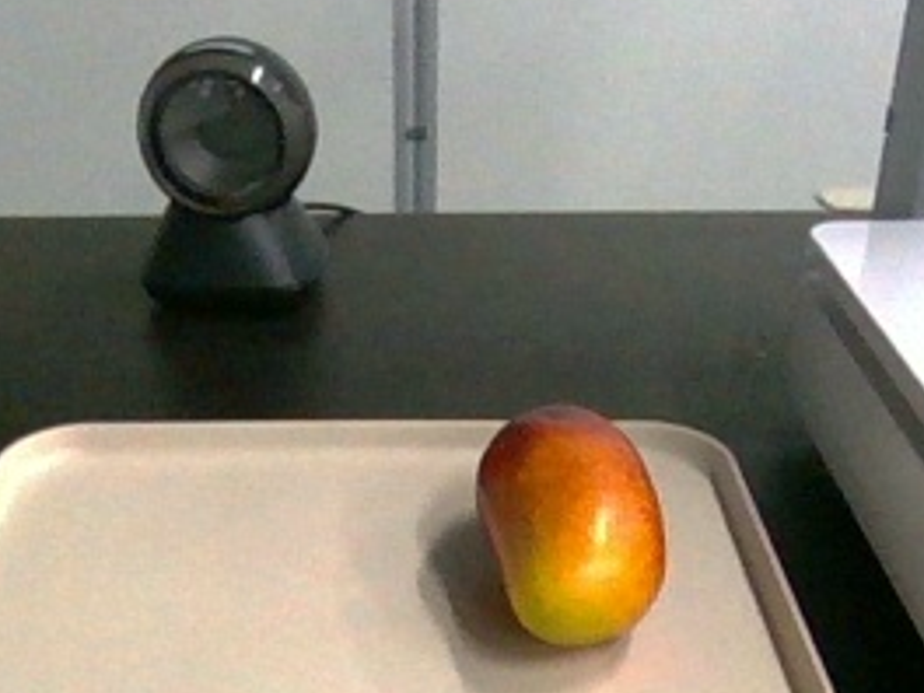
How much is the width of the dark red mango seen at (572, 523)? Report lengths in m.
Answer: 0.058 meters
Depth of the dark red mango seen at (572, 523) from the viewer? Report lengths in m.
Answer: 0.456 meters
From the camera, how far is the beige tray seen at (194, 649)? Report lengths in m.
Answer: 0.482 meters
